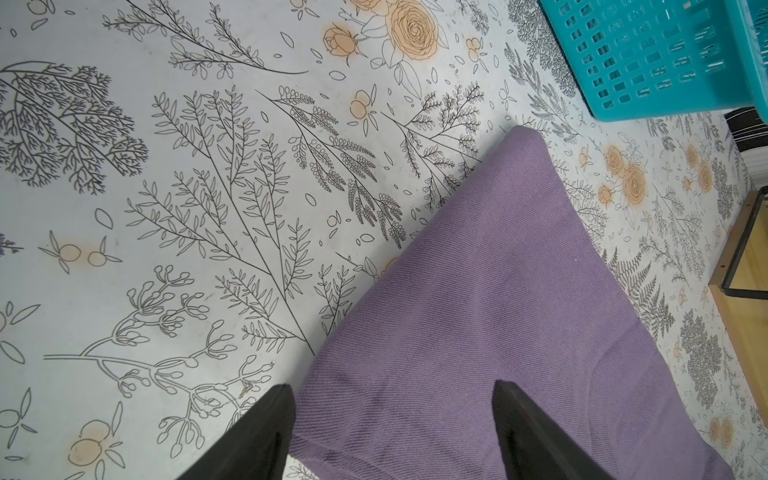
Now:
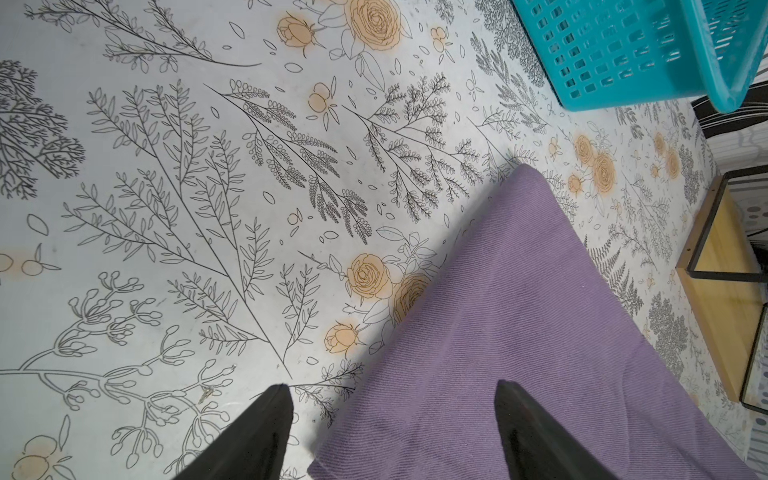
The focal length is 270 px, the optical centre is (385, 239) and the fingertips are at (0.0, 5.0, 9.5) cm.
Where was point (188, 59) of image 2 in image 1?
[242, 67]
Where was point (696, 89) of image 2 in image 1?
[740, 100]
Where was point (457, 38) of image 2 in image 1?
[491, 49]
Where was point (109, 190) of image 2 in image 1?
[167, 188]
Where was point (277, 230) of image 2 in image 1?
[317, 231]
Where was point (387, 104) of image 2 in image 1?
[423, 111]
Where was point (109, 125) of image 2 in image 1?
[170, 127]
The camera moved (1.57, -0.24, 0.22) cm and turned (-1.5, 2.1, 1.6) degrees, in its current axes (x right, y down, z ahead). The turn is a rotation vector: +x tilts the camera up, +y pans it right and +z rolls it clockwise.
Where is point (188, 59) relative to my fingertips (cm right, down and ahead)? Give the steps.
In image 1: (242, 67)
Lens distortion: small
With the camera's turn undone = (242, 67) rotated by (1.5, -2.1, -1.6) degrees = (221, 58)
Parallax in x = 221 − 188 = 33 px
Pixels from centre = 221 − 385 = -164 px
Depth = (focal length × move right − pixels from centre × move ahead) ÷ parallax = (270 × 1.57 − (-164) × 0.22) ÷ 33 = (423.9 − (-36.08)) ÷ 33 = 459.98 ÷ 33 = 13.9 cm
Right of the camera ≈ -10.2 cm
Down from the camera ≈ -8.7 cm
From the fingertips = (right, down, depth) − fingertips = (-10.2, -8.7, 13.9) − (0.0, 5.0, 9.5) = (-10.2, -13.7, 4.4) cm
Between the fingers? no
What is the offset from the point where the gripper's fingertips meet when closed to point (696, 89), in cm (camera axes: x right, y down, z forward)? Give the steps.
In image 1: (740, 100)
Lens distortion: small
With the camera's turn undone = (740, 100) rotated by (1.5, -2.1, -1.6) degrees = (715, 88)
Parallax in x = 715 − 696 = 19 px
Pixels from centre = 715 − 385 = 330 px
Depth = (focal length × move right − pixels from centre × move ahead) ÷ parallax = (270 × 1.57 − 330 × 0.22) ÷ 19 = (423.9 − 72.6) ÷ 19 = 351.3 ÷ 19 = 18.5 cm
Right of the camera ≈ 21.4 cm
Down from the camera ≈ -9.7 cm
From the fingertips = (right, down, depth) − fingertips = (21.4, -9.7, 18.5) − (0.0, 5.0, 9.5) = (21.4, -14.7, 9.0) cm
Between the fingers? no
